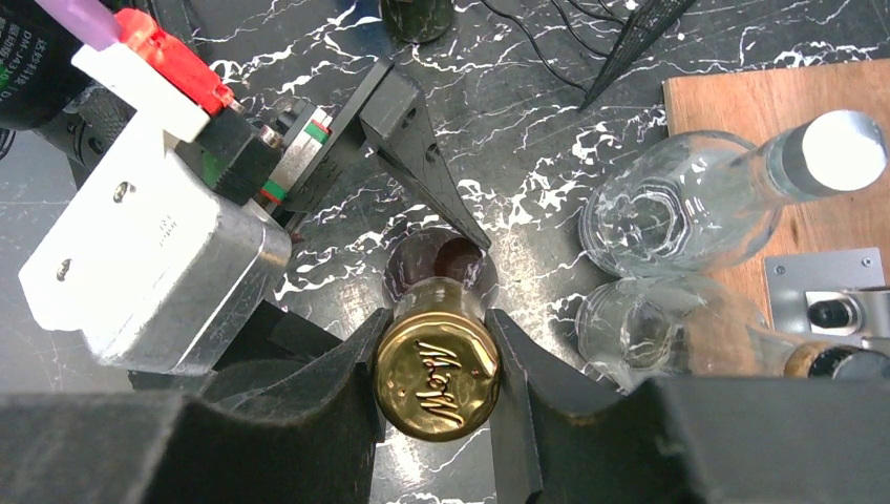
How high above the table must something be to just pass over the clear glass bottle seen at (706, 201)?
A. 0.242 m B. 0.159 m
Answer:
A. 0.242 m
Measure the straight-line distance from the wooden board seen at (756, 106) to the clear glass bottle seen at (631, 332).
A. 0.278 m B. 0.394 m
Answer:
A. 0.278 m
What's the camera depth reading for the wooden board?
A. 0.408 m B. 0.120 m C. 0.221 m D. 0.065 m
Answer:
A. 0.408 m
